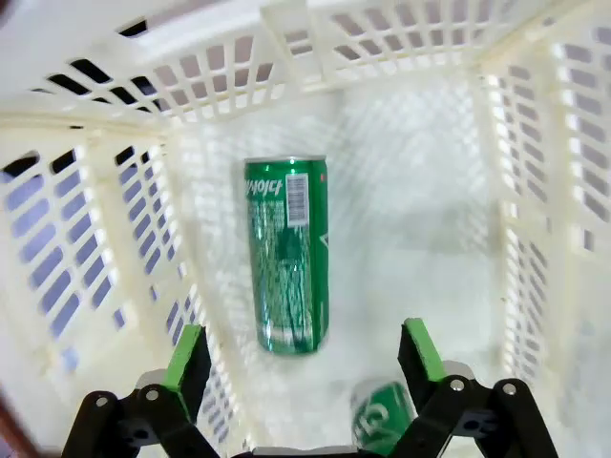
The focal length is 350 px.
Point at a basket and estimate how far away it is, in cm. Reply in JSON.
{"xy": [456, 114], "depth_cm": 21.3}
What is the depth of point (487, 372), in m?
0.261
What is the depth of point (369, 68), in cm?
18.6
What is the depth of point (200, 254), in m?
0.260
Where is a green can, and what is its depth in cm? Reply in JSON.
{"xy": [284, 186], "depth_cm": 18.9}
